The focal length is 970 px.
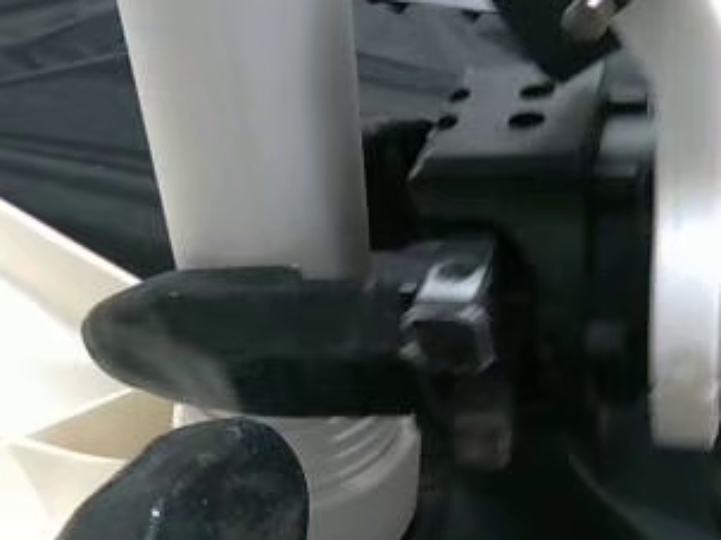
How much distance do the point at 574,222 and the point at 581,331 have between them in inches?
0.69

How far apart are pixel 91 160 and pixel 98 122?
0.074 ft

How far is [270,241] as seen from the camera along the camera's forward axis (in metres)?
0.16

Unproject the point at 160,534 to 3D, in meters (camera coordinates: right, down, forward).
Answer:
(-0.015, 0.019, 0.070)

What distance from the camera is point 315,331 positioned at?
142 mm

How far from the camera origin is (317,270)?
16.4 centimetres

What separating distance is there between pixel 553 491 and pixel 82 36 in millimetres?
270

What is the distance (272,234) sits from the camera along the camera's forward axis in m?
0.16

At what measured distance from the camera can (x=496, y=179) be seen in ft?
0.46

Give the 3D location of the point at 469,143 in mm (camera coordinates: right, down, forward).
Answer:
(17, -19, 145)

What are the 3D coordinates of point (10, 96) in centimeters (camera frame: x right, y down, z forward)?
(-12.5, -6.2, 35.9)

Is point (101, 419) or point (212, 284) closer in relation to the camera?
point (212, 284)

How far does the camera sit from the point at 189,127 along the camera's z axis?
0.504 feet

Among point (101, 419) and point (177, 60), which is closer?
point (177, 60)

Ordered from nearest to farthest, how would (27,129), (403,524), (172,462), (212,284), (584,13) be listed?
(172,462), (584,13), (212,284), (403,524), (27,129)

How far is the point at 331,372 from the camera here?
142 millimetres

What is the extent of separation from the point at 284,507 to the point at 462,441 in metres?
0.05

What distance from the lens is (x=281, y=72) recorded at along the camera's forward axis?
0.488 ft

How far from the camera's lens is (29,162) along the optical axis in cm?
32.8

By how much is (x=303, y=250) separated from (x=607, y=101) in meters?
0.06

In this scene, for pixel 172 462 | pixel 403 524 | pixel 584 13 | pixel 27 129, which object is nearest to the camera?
pixel 172 462

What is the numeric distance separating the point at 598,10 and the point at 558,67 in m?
0.01
